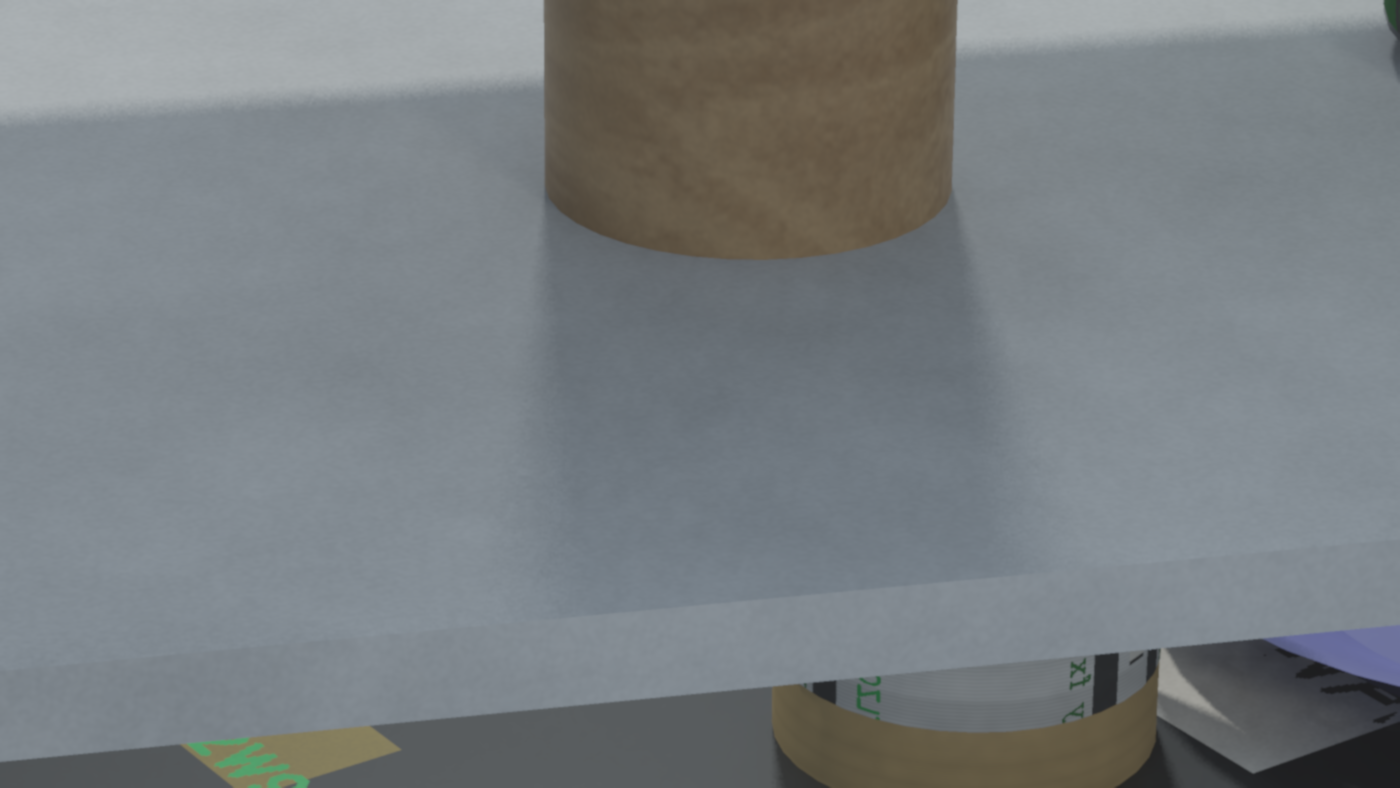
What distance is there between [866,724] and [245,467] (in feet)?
0.916

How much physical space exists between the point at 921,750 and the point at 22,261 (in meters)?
0.251

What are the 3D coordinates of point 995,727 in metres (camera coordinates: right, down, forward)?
(0.046, 0.052, 0.746)

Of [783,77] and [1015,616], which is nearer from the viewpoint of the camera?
[1015,616]

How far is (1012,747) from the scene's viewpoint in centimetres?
74.8

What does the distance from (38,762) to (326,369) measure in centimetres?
27.4

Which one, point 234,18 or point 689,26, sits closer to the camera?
point 689,26

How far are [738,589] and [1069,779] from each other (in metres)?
0.301

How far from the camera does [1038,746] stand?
0.749 meters

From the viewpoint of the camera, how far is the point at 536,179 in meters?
0.558

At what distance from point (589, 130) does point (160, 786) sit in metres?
0.250

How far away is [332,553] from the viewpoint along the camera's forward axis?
0.468m

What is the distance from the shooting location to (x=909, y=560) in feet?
1.533

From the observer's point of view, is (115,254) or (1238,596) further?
(115,254)

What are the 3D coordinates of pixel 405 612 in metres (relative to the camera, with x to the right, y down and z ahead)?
(-0.028, 0.021, 0.456)

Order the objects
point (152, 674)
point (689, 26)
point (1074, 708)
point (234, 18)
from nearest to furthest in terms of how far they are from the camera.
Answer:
1. point (152, 674)
2. point (689, 26)
3. point (234, 18)
4. point (1074, 708)

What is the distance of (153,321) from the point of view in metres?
0.519

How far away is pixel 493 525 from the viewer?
47.4 centimetres

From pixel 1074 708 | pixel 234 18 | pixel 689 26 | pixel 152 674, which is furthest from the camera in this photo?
pixel 1074 708

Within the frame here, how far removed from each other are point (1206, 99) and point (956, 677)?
17.9 centimetres

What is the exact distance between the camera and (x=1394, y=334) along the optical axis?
519mm

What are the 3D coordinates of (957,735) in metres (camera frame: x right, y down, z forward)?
(0.040, 0.053, 0.747)

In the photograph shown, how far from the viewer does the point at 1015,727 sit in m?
0.747
